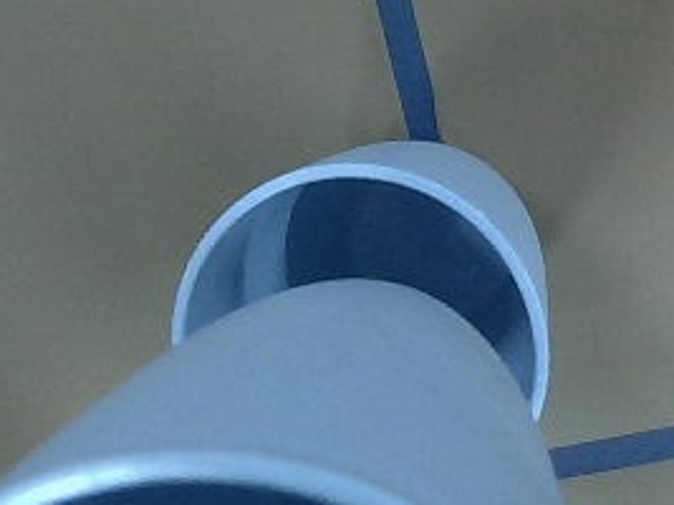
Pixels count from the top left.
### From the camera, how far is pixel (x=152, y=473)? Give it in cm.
12.6

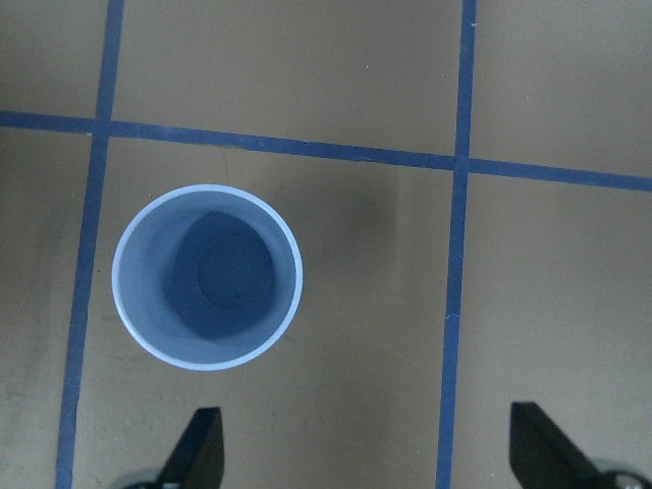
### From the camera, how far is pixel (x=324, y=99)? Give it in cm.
30.9

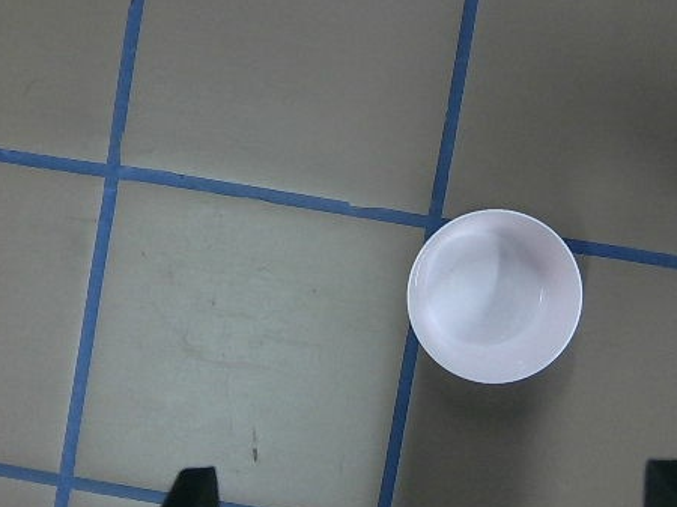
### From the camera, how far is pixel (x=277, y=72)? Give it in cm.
50.5

